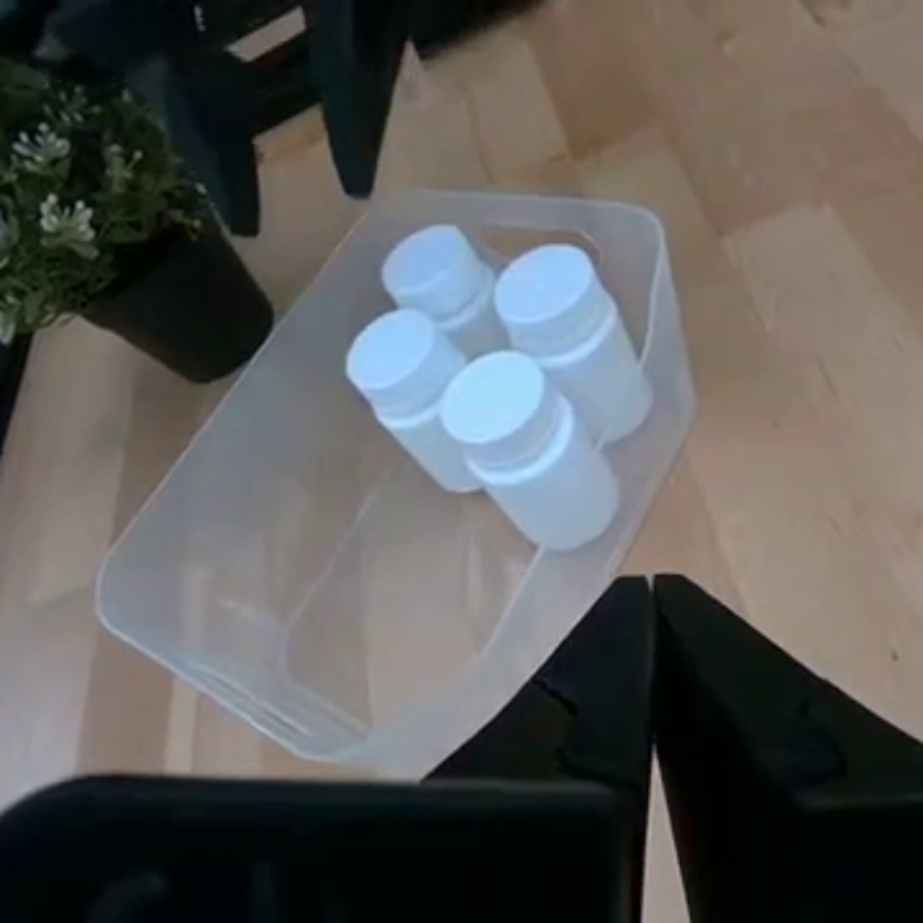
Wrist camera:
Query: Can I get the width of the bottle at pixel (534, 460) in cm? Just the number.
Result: 3.6
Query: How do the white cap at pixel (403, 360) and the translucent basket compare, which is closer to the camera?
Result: white cap
